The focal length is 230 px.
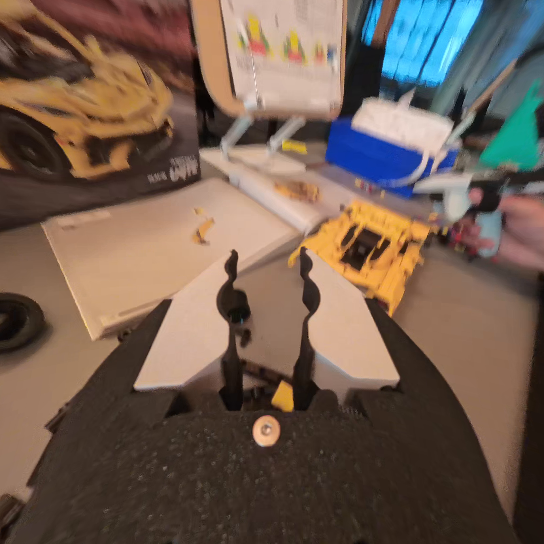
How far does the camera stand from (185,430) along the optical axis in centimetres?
4.9

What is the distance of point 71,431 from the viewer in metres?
0.053

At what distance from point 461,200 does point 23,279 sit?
0.523 m

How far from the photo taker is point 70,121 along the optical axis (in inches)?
9.88

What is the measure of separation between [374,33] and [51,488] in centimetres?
507.8

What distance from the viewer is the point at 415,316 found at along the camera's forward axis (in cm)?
27.2

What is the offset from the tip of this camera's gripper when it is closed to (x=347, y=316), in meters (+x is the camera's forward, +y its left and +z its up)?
(-0.068, -0.028, -0.031)

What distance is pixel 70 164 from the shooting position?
26.8cm

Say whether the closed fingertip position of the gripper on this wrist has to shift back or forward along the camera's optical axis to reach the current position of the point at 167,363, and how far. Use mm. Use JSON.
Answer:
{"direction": "back", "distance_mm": 85}

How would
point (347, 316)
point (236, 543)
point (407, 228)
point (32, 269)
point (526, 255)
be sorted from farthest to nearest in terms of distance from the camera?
point (526, 255) → point (407, 228) → point (32, 269) → point (347, 316) → point (236, 543)

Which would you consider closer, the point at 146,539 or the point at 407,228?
the point at 146,539

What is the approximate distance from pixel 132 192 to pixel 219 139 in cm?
247.3

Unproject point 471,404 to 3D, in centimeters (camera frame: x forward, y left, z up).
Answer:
(20.5, -17.9, -11.9)

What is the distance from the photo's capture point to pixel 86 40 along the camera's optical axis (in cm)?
23.3

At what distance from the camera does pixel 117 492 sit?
4.1cm

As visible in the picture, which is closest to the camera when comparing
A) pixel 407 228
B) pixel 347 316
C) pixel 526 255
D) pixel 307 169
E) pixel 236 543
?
pixel 236 543

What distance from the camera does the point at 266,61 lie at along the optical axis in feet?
1.209

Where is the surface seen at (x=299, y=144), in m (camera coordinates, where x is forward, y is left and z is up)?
(0.735, -0.089, 0.410)

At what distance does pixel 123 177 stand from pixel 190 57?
191mm

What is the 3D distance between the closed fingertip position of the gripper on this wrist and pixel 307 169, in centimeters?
50.8

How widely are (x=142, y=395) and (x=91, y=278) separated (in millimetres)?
219

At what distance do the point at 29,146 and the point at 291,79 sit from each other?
1.298 feet

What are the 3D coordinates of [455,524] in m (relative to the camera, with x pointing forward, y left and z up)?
(0.038, -0.031, -0.042)

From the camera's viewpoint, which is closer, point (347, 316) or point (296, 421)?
point (296, 421)

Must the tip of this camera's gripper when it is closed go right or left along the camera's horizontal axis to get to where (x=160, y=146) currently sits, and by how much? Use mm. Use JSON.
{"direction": "left", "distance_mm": 166}

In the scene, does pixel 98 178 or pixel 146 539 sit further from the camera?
pixel 98 178

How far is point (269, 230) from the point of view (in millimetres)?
324
